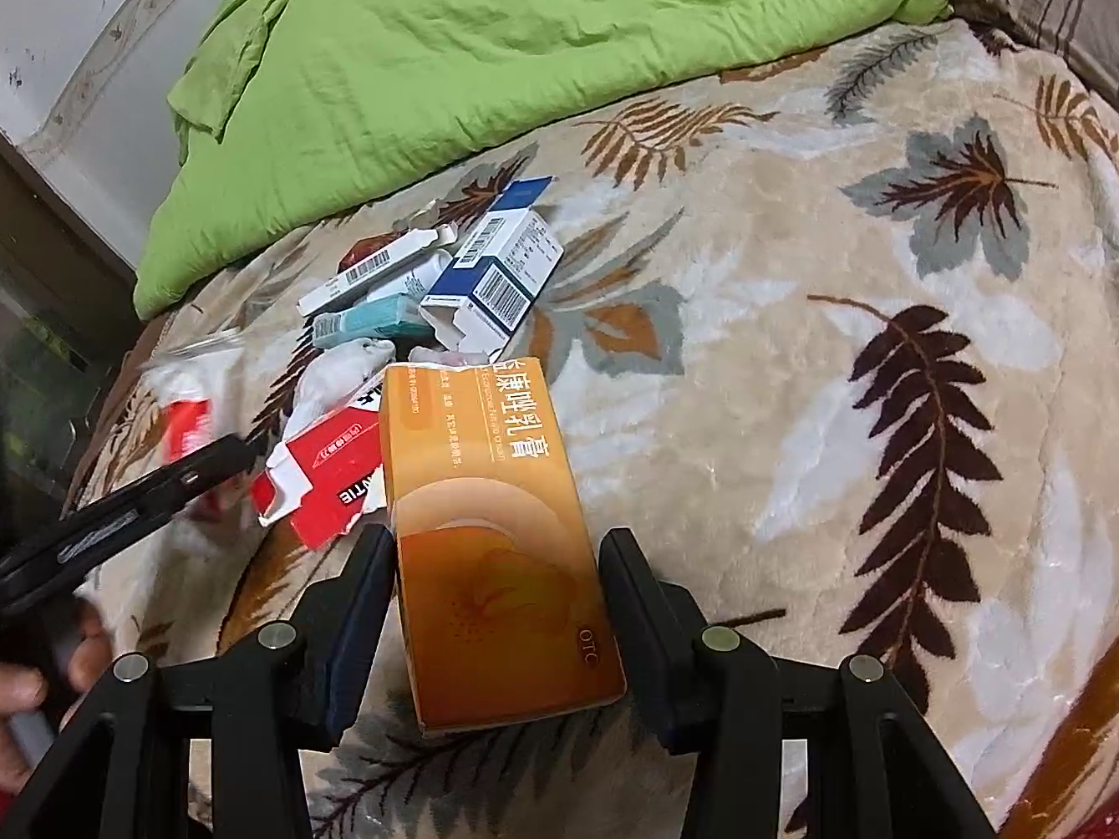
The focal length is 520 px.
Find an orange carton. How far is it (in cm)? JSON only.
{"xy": [504, 538], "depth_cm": 11.8}
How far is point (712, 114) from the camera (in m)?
0.294
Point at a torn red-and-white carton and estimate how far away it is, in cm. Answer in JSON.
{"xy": [328, 488], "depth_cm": 18.9}
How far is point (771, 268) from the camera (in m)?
0.208
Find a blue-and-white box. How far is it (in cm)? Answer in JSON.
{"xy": [495, 271], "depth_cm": 26.1}
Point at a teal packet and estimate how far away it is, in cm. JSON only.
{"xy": [370, 321], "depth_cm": 27.5}
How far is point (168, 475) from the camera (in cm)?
18.2
